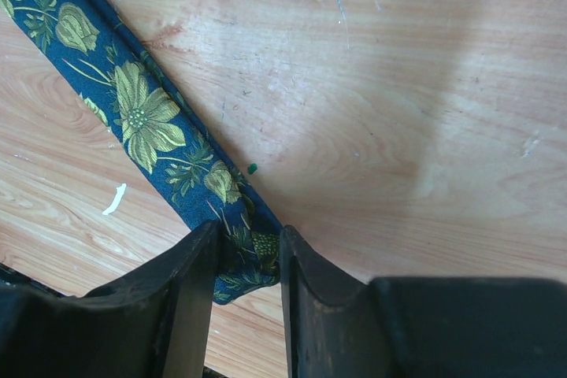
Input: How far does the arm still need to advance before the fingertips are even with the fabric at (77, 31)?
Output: 63 mm
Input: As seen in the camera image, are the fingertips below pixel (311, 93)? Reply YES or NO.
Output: YES
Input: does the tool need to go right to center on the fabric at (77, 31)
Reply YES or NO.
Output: NO
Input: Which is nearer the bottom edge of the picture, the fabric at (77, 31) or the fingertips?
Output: the fingertips
